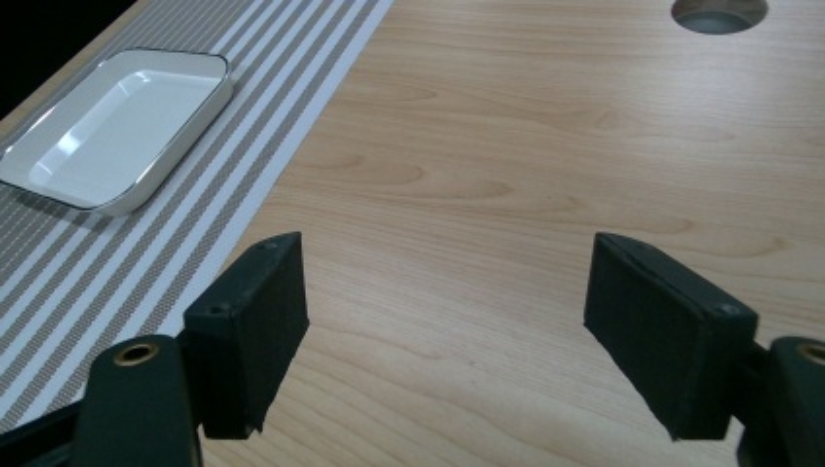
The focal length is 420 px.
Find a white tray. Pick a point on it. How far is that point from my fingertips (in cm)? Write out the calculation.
Where the fingertips would meet: at (445, 258), depth ~ 11.2 cm
White tray: at (117, 125), depth ~ 33.8 cm
Ahead = object depth - fingertip depth = 33.8 - 11.2 = 22.6 cm
Right of the fingertips ~ -24.6 cm
Down from the fingertips ~ -9.3 cm
Distance = sqrt(ahead**2 + right**2 + down**2) = sqrt(22.6**2 + (-24.6)**2 + (-9.3)**2) = 34.7 cm
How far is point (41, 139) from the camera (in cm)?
33.4
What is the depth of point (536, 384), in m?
0.17
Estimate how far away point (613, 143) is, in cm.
22.2
